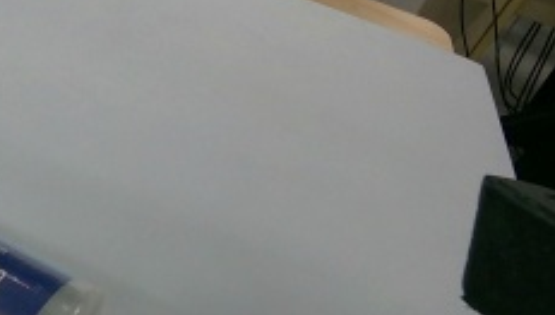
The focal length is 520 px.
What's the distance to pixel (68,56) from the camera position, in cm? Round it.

approx. 27 cm

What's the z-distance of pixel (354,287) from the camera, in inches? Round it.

approx. 9 in

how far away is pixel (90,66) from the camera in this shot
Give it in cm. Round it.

approx. 27 cm

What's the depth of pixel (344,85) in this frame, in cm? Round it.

approx. 35 cm

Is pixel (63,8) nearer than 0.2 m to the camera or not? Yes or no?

no

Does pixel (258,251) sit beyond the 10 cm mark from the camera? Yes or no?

yes

